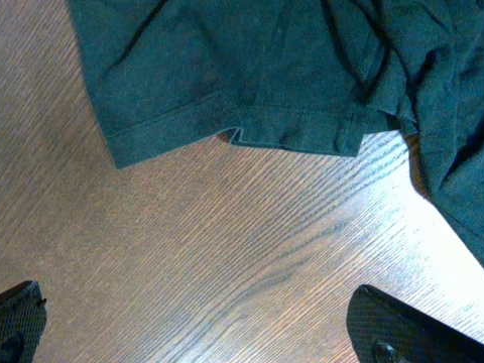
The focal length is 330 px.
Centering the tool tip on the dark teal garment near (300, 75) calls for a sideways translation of 62 mm right.
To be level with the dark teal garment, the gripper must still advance 134 mm.
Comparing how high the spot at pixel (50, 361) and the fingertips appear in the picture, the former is lower.
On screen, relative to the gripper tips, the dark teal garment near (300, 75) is higher.
